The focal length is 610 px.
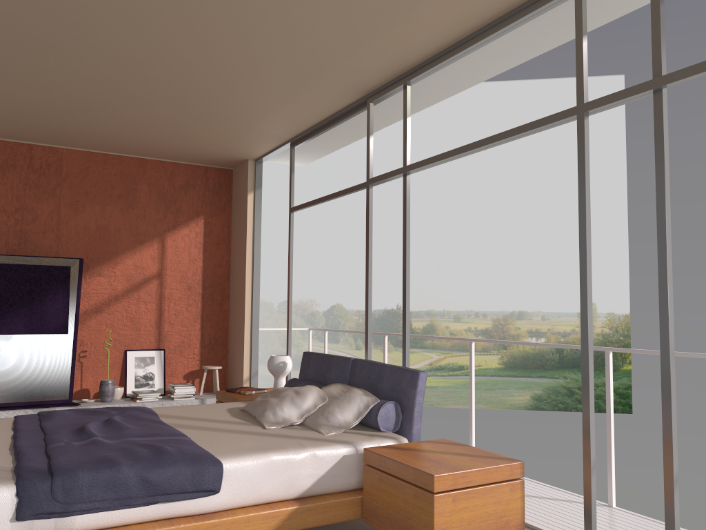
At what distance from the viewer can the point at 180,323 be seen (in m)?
7.58

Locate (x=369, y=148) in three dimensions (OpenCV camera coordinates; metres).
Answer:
(0.14, -1.00, 5.21)

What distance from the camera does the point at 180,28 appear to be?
4.06 meters

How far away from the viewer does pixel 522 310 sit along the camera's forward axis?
23207mm

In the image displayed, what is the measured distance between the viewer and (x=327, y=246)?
24687 millimetres

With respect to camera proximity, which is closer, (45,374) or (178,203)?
(45,374)

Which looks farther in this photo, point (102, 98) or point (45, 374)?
point (45, 374)

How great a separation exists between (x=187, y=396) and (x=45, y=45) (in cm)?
409

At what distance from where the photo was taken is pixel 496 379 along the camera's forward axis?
76.1ft

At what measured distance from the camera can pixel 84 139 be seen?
6717mm

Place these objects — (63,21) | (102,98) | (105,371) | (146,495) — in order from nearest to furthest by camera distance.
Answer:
(146,495) → (63,21) → (102,98) → (105,371)

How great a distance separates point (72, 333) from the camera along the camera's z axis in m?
6.56

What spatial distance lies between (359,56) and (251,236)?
3.50 metres

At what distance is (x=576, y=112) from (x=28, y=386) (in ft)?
19.1

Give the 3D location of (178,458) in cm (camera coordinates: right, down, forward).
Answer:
(-84, 93, 295)

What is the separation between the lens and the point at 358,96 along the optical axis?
5311mm

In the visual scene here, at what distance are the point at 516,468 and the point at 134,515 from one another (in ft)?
5.98

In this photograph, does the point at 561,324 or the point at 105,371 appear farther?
the point at 561,324

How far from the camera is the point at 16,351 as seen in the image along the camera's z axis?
6282 millimetres

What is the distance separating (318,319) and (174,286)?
56.0ft

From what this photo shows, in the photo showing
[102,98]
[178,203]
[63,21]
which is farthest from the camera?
[178,203]

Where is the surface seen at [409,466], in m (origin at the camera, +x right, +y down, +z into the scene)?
(0.27, 0.97, 2.94)

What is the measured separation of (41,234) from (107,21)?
3.70m
